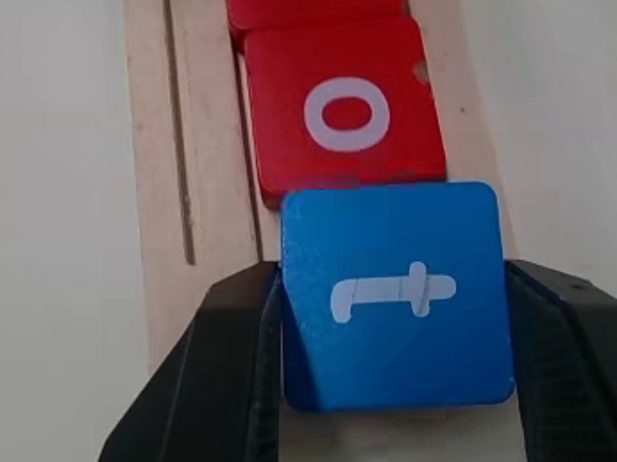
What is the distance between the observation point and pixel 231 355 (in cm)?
7.3

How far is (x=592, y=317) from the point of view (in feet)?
0.243

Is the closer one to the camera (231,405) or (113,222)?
(231,405)

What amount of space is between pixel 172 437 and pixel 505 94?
3.80 inches

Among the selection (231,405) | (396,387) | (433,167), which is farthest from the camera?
(433,167)

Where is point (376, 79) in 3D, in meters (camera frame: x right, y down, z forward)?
(0.011, -0.025, 0.119)

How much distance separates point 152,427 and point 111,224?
69 mm

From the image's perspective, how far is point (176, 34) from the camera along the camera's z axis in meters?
0.133

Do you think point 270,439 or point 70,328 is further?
point 70,328

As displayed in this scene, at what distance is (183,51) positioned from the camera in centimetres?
13.1

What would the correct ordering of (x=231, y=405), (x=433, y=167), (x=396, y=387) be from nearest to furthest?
(x=231, y=405) → (x=396, y=387) → (x=433, y=167)

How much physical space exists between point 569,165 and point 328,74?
0.160 feet

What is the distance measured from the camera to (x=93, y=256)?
127 mm

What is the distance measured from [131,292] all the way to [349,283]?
0.047 metres

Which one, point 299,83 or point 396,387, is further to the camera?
point 299,83

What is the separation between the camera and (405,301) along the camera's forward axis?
9.4 cm

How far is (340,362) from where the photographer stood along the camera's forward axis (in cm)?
9.3

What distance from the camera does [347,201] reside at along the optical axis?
0.325 ft

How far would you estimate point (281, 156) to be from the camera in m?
0.114

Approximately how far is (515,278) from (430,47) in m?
0.059

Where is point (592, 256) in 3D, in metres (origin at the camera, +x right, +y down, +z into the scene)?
(0.051, 0.005, 0.124)

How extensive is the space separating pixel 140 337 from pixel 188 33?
5.7cm

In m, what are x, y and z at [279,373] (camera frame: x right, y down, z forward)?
(-0.004, 0.018, 0.090)
